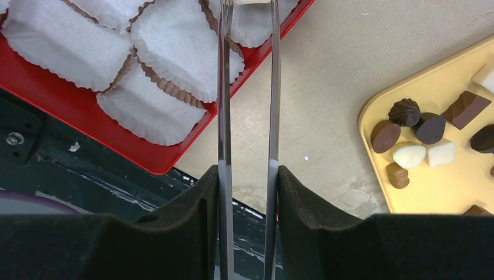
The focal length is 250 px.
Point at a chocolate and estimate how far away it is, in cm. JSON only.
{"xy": [470, 103], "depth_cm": 24.4}
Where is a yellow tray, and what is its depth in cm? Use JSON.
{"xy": [453, 186], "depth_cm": 32.1}
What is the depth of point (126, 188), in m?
0.29
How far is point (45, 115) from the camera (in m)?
0.25
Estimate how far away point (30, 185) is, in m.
0.28
